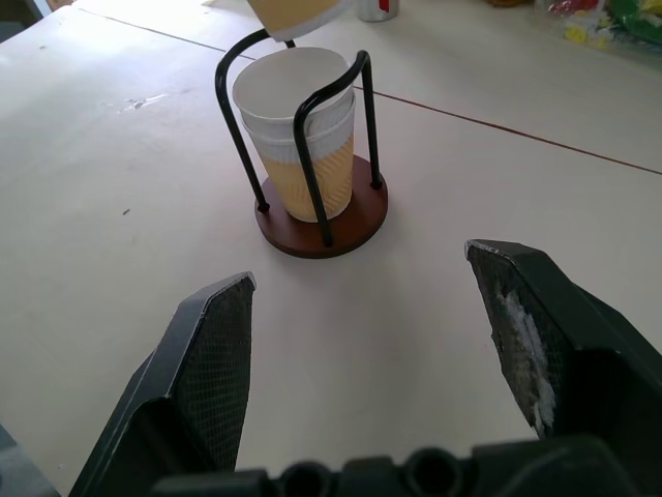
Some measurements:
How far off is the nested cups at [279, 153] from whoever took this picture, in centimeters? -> About 23.7 cm.
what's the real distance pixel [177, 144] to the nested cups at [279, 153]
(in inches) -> Somewhere around 7.0 in.
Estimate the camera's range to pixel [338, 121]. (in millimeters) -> I'd estimate 230 mm.
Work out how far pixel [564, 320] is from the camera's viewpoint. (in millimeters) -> Pixel [564, 320] sits about 62 mm away.
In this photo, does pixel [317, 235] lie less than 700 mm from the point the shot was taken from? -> yes
